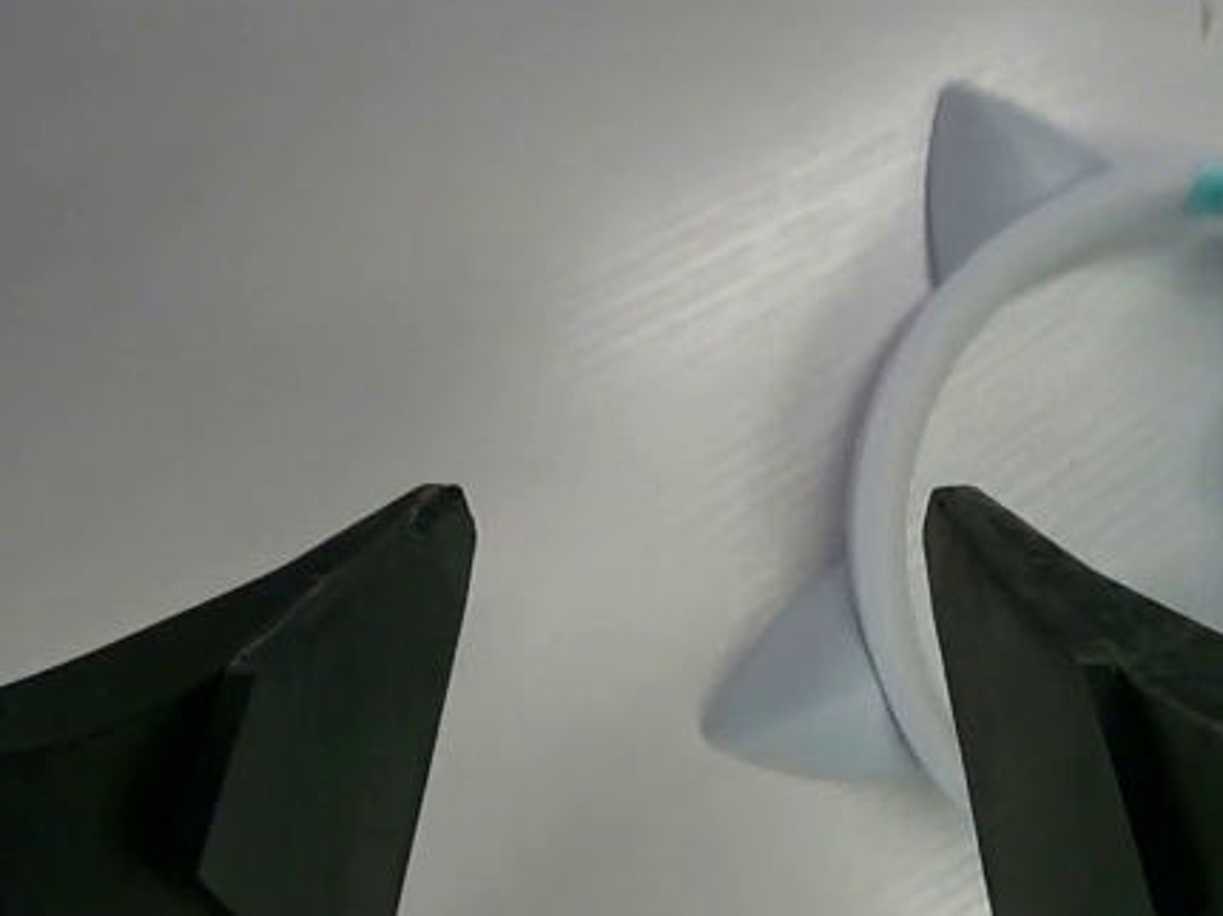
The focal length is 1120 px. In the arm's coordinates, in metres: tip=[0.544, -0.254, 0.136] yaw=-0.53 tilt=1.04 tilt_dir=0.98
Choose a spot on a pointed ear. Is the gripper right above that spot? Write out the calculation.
Pointed ear: pixel (996, 163)
Where the gripper would land: (661, 523)
Offset right in the image ~ 0.084 m
Offset up in the image ~ 0.090 m
Image right, in the arm's axes = (cos(yaw), sin(yaw)) = (cos(-0.53), sin(-0.53)) = (0.863, -0.506)
Image up, in the arm's axes = (-sin(yaw), cos(yaw)) = (0.506, 0.863)
Move = offset right * image right + offset up * image up = 0.084 * (0.863, -0.506) + 0.090 * (0.506, 0.863) = (0.118, 0.035) m
New position = tip + move = (0.544, -0.254) + (0.118, 0.035) = (0.662, -0.219) m
Distance to move = sqrt(0.118**2 + 0.035**2) = 0.123 m
Lined up (within 0.02 m)? 0.123 >= 0.02, so no
